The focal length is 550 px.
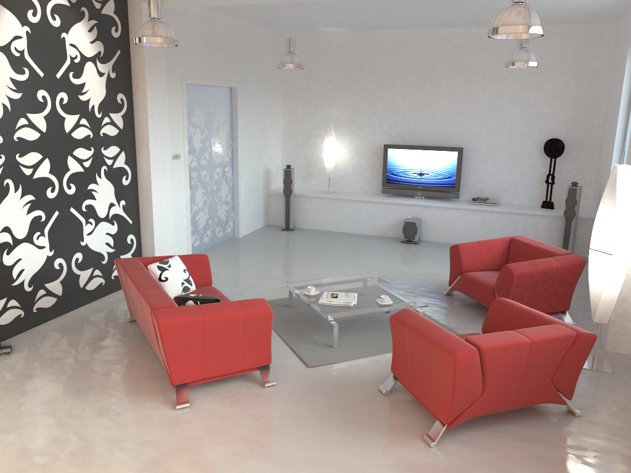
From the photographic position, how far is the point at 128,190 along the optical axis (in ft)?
21.5

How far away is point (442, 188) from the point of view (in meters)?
9.41

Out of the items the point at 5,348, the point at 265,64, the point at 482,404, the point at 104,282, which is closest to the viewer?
the point at 482,404

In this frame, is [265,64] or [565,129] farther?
[265,64]

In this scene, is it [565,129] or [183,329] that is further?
[565,129]

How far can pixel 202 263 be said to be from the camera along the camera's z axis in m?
5.63

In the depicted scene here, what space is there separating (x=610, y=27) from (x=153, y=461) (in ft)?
28.2

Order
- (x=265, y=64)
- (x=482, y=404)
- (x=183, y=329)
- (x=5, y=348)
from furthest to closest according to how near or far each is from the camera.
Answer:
(x=265, y=64)
(x=5, y=348)
(x=183, y=329)
(x=482, y=404)

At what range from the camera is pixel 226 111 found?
28.4ft

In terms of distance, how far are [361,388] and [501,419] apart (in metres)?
1.08

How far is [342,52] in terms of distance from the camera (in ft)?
32.1

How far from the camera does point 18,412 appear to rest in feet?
13.0

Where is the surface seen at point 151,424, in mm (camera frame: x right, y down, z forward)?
(-1159, 1324, 3856)

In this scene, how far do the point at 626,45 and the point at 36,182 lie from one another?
7263mm

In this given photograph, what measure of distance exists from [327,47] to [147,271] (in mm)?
6408

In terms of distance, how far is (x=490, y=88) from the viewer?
29.6 feet

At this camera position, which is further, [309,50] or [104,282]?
[309,50]

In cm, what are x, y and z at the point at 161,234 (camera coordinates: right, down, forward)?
(-195, -2, 693)

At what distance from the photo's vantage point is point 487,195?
30.9 feet

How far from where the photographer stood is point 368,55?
9.62m

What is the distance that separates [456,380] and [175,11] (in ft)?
19.3

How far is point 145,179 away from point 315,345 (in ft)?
10.1

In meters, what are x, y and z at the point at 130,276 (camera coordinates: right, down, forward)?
(-1.60, 0.35, 4.74)
